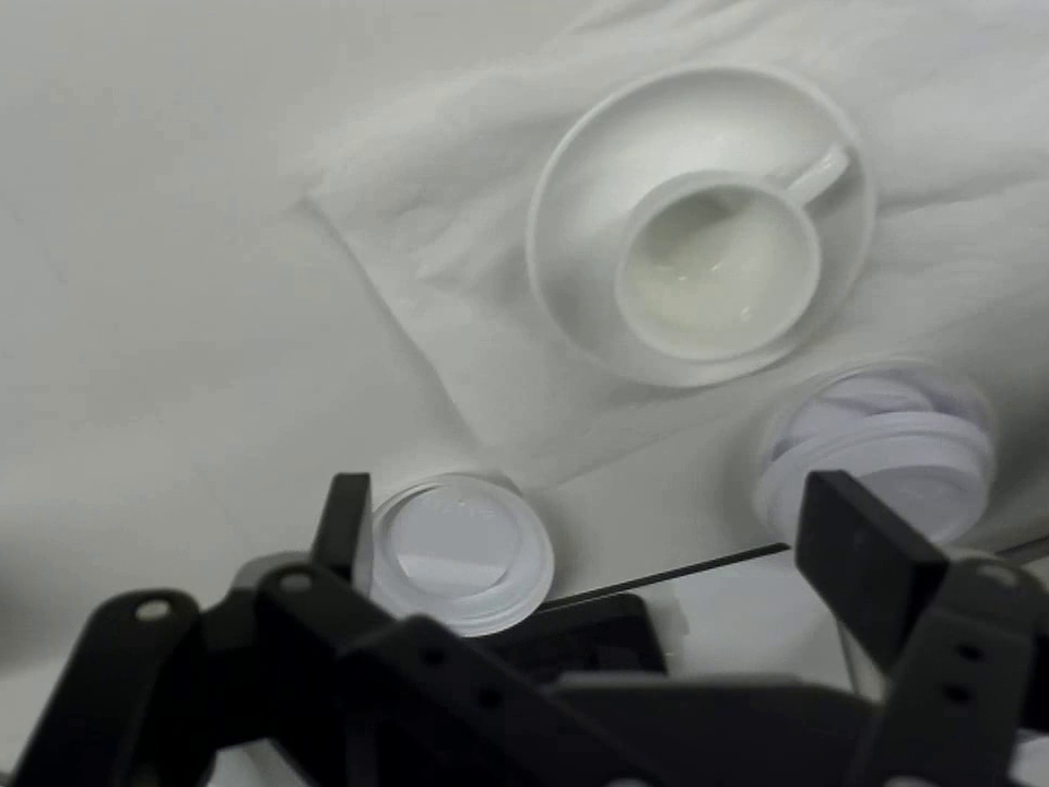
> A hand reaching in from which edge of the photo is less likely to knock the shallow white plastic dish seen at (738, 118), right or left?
left
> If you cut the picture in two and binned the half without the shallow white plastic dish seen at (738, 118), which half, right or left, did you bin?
left
